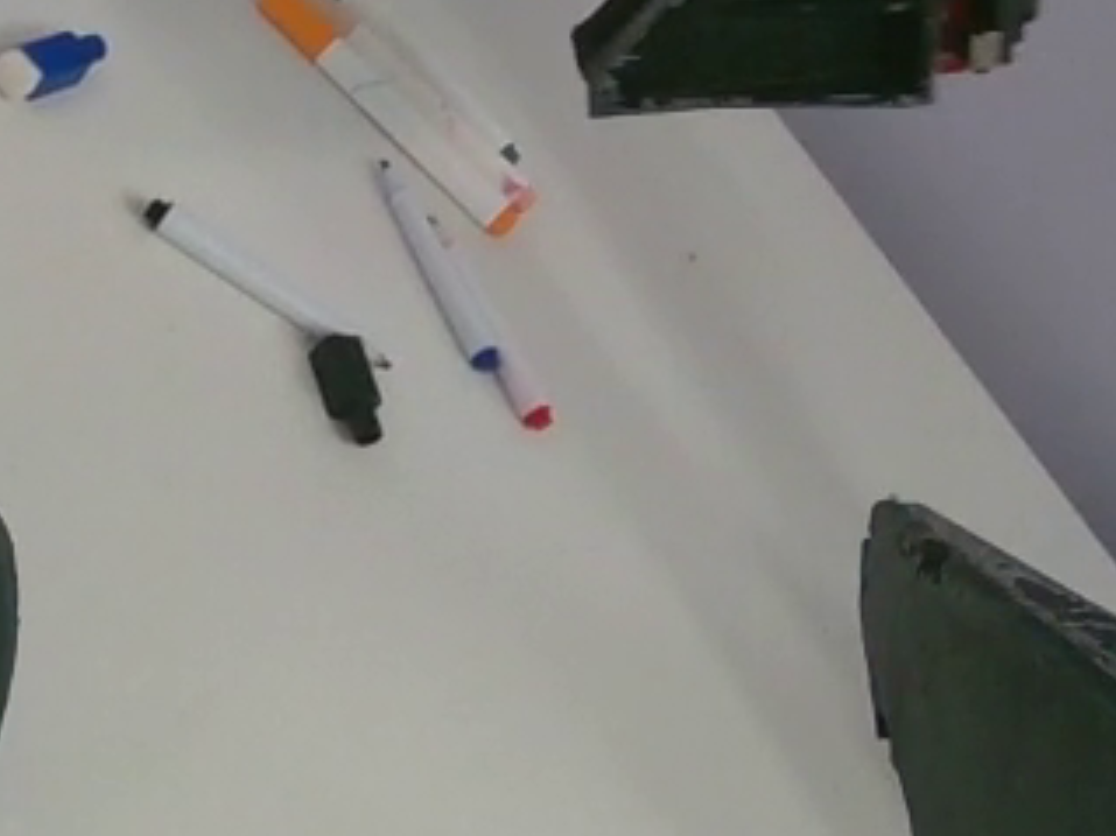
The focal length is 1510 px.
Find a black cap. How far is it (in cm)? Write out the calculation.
Pixel: (337, 358)
Opposite edges: (334, 339), (366, 446)
Size in pixels = √((366 - 334)² + (446 - 339)²) = 112 px
True size ≈ 3.3 cm
Depth = focal length · true size / size in pixels = 1510 · 3.3 / 112 = 44.5 cm
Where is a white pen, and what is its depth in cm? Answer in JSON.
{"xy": [428, 246], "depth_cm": 51.0}
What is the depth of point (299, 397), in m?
0.435
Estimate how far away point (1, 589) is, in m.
0.145
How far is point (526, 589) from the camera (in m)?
0.446
